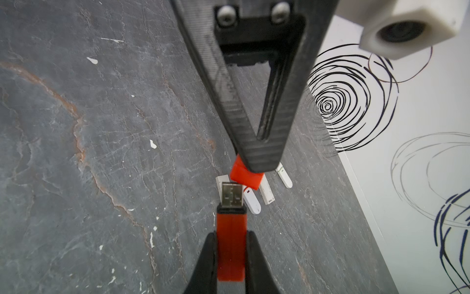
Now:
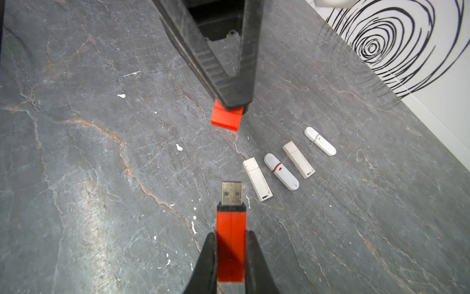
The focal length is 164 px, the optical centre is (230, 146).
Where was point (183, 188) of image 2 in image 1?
[148, 192]
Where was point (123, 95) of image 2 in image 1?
[95, 61]
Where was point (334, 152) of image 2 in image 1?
[291, 185]
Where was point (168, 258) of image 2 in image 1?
[113, 274]
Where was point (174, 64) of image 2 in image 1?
[165, 51]
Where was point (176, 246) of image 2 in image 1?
[127, 260]
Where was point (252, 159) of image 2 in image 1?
[226, 176]
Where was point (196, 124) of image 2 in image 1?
[177, 124]
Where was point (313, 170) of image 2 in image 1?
[273, 199]
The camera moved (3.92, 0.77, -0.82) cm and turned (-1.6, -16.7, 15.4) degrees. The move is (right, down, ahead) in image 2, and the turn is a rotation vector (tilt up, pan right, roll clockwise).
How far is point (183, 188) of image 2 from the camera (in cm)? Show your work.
Same point in image 1: (148, 192)
Lens distortion: small
Without the rotation = (148, 192) rotated by (1.6, 16.7, -15.4) degrees = (214, 196)
Shift in x = 214 - 183 = 31 px
Pixels from centre = 214 - 230 = -16 px
Depth = (focal length × move right - pixels from centre × move ahead) / shift = (164 × 3.92 - (-16) × (-0.82)) / 31 = (642.88 - 13.12) / 31 = 629.76 / 31 = 20.3 cm
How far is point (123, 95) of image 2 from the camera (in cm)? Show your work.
Same point in image 1: (95, 61)
Lens distortion: small, but non-square pixels can throw off triangulation
Estimated depth ≈ 24.7 cm
